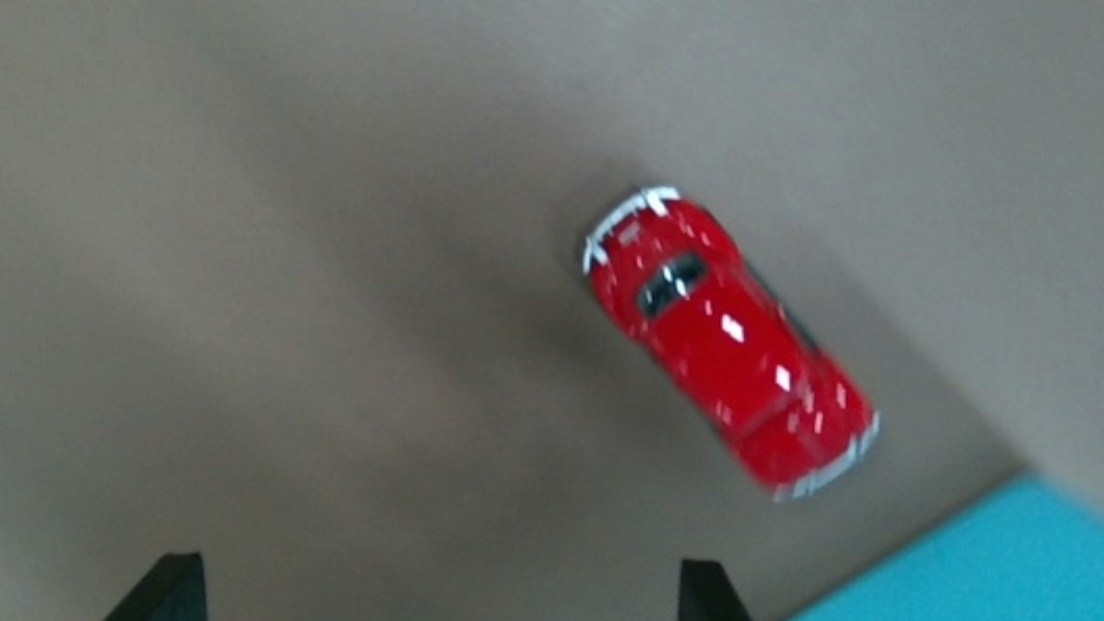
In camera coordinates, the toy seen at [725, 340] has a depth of 9.3 inches.
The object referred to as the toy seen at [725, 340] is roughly 4.4 inches long.
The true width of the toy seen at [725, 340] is 1.5 inches.
